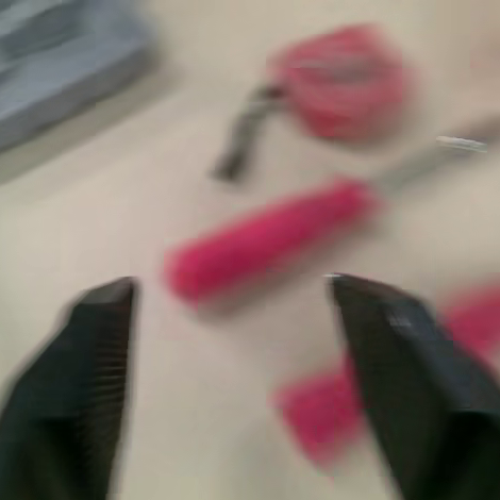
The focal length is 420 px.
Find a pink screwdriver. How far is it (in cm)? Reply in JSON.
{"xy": [272, 239], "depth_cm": 15.7}
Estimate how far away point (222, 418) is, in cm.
13.7
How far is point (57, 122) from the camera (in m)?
0.206
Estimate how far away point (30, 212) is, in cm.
18.7
